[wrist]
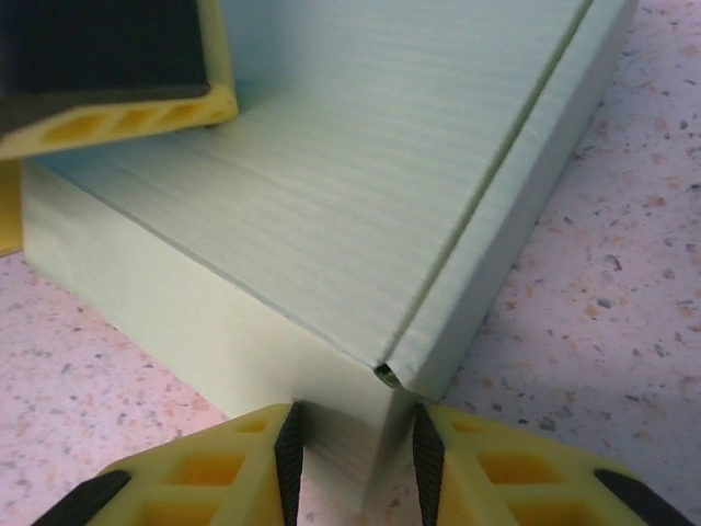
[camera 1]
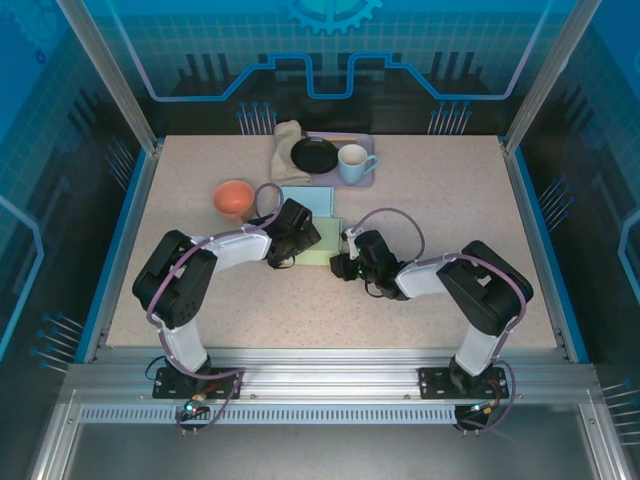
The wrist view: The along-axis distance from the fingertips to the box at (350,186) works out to 0.020 meters.
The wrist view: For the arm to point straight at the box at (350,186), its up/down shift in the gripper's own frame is 0.047 meters up.
